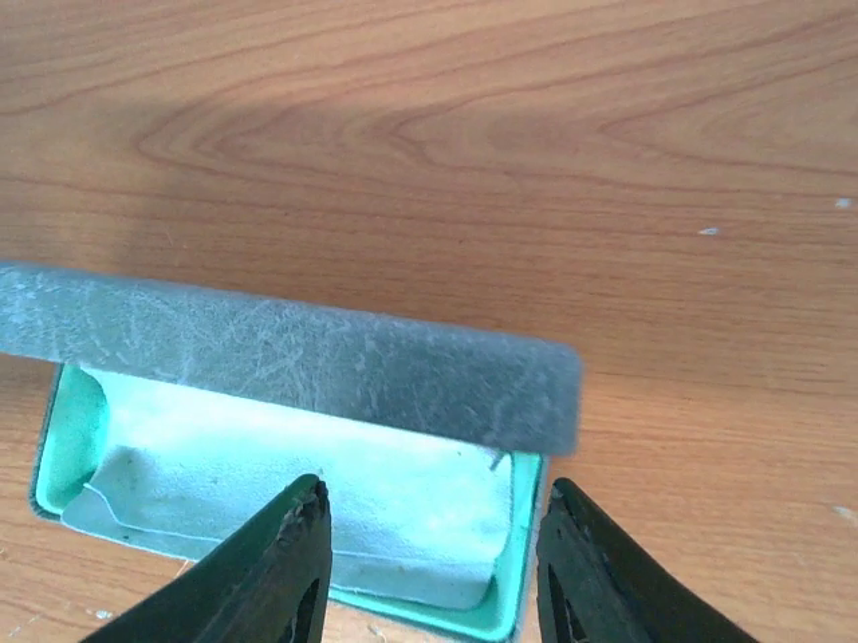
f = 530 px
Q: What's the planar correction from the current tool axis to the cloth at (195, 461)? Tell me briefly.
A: Move 80 mm to the left and 49 mm down.
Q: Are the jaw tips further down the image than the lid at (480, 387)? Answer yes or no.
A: Yes.
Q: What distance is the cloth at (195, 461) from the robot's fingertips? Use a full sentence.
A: From the end effector fingertips to the cloth at (195, 461) it is 111 mm.
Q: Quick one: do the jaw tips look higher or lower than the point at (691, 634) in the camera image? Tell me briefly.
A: In the camera image, the jaw tips appear higher than the point at (691, 634).
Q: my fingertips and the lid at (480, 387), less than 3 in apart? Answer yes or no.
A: yes
